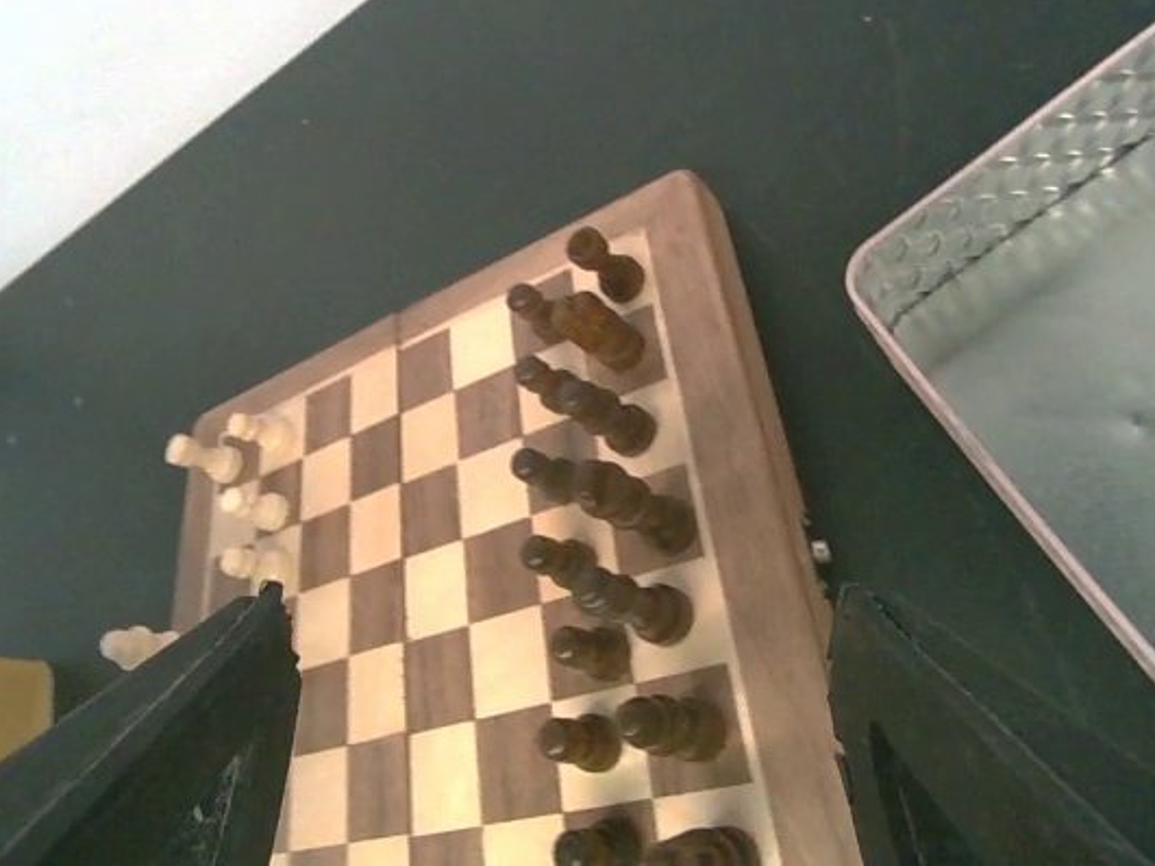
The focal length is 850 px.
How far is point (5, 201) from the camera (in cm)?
72.5
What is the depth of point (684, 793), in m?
0.229
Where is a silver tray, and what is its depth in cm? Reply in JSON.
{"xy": [1056, 299], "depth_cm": 24.4}
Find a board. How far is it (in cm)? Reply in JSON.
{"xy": [423, 625], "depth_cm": 30.2}
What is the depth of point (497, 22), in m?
0.469
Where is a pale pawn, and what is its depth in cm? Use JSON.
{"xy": [220, 462], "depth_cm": 39.5}
